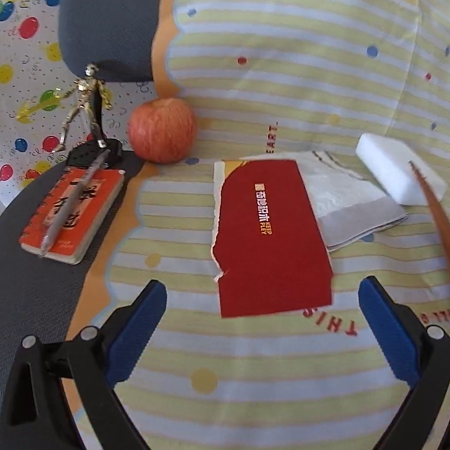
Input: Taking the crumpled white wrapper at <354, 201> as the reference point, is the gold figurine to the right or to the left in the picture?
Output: left
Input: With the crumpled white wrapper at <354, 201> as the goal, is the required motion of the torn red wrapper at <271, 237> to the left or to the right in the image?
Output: right
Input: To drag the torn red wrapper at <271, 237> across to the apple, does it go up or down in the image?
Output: up
